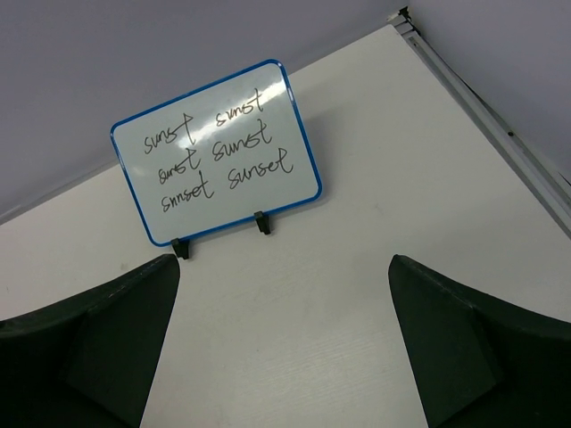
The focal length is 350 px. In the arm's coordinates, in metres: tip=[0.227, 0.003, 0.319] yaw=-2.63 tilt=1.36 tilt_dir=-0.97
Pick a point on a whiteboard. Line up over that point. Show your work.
Whiteboard: pixel (219, 155)
Where the gripper would land: (382, 343)
Error right in the picture ≈ -0.198 m
Error up in the picture ≈ 0.267 m
Picture right, in the arm's axes = (cos(yaw), sin(yaw)) = (cos(-2.63), sin(-2.63)) = (-0.872, -0.490)
Picture up, in the arm's axes = (-sin(yaw), cos(yaw)) = (0.490, -0.872)
Move = error right × picture right + error up × picture up = -0.198 × (-0.872, -0.490) + 0.267 × (0.490, -0.872) = (0.303, -0.136) m
Goal = tip + move = (0.227, 0.003) + (0.303, -0.136) = (0.530, -0.133) m
Distance to move = √(0.303² + (-0.136)²) = 0.332 m
Lined up before the move (within 0.02 m)? 0.332 ≥ 0.02, so no
